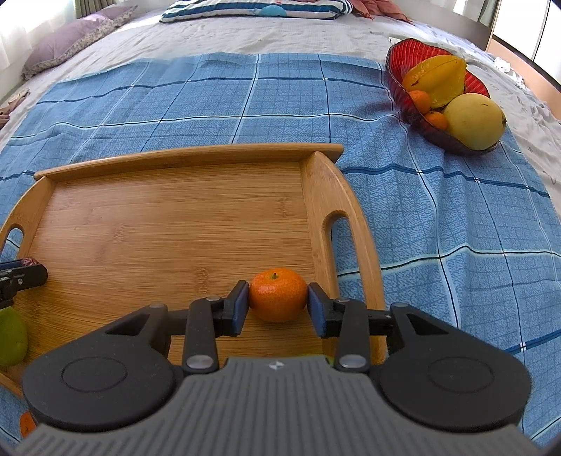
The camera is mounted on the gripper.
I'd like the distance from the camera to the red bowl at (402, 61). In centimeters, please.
It's about 30.9cm away.
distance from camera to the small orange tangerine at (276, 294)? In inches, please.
5.1in, roughly.
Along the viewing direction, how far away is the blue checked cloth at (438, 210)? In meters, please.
Approximately 0.218m.
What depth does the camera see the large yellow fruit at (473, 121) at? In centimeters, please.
24.2cm or so.
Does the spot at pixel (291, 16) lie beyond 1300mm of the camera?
no
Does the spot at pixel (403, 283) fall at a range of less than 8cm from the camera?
no
